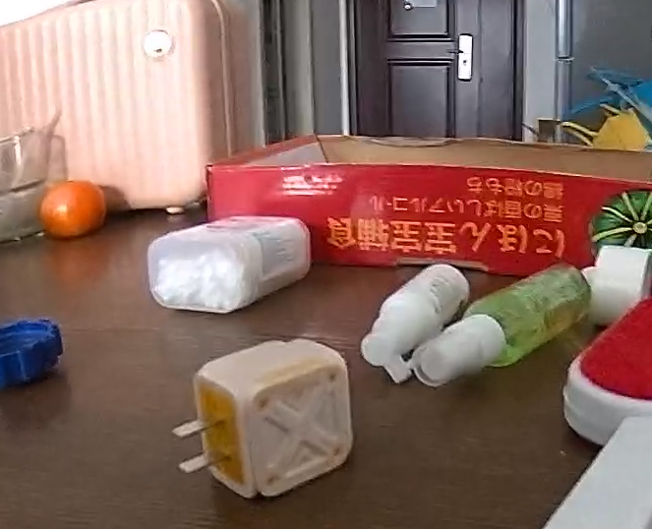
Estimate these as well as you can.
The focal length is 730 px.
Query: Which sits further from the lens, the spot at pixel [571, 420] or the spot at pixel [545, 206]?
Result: the spot at pixel [545, 206]
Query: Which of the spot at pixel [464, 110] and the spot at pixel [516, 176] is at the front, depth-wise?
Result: the spot at pixel [516, 176]
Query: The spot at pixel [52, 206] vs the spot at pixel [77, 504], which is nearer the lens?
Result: the spot at pixel [77, 504]
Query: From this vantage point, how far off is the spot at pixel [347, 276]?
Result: approximately 470 millimeters
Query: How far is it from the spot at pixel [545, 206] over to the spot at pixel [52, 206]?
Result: approximately 451 millimeters
